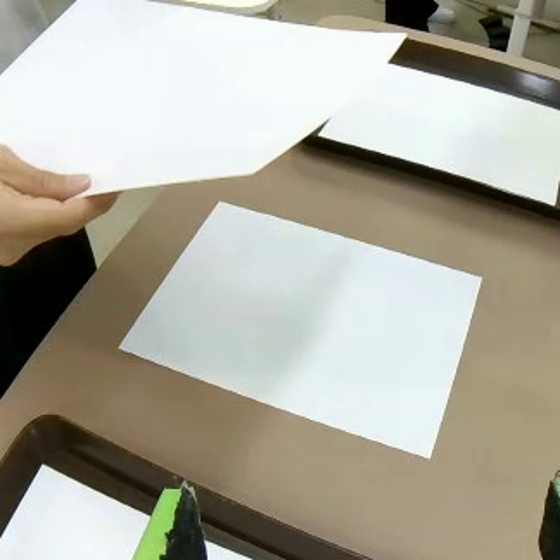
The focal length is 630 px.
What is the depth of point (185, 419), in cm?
51.0
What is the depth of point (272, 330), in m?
0.57
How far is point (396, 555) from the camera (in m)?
0.45
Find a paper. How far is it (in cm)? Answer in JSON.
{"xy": [318, 324], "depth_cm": 57.9}
